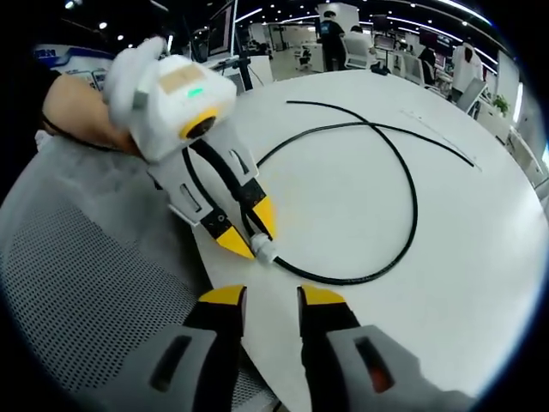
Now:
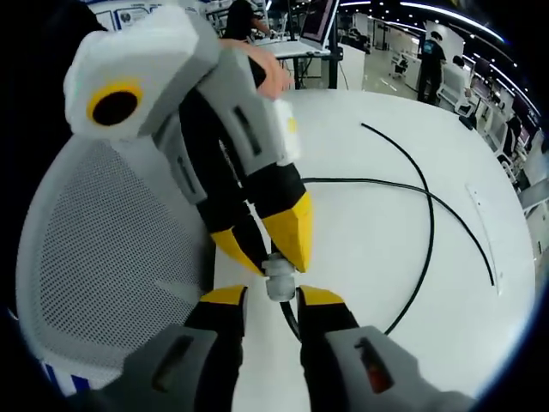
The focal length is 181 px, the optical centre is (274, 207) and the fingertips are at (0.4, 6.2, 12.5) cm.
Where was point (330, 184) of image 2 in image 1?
[278, 152]
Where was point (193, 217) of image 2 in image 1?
[163, 245]
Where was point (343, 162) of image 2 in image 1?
[283, 132]
